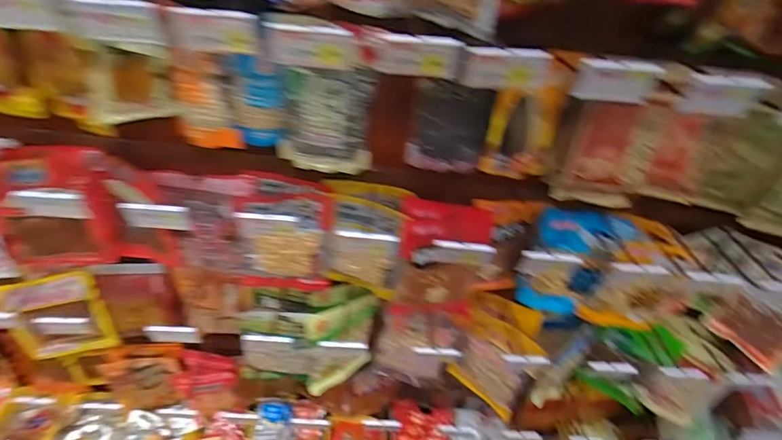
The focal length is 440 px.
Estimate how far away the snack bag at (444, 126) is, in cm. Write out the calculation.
Endpoints: (456, 82), (440, 172)
Physical size ≈ 15.1 cm
Size in the image = √((456 − 440)² + (172 − 82)²) = 91 px
Distance = focal length × physical size ÷ size in the image = 440 × 15.1 ÷ 91 = 73.0 cm
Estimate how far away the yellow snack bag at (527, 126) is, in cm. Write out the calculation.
Endpoints: (547, 85), (519, 179)
Physical size ≈ 16.0 cm
Size in the image = √((547 − 519)² + (179 − 85)²) = 98 px
Distance = focal length × physical size ÷ size in the image = 440 × 16.0 ÷ 98 = 71.8 cm
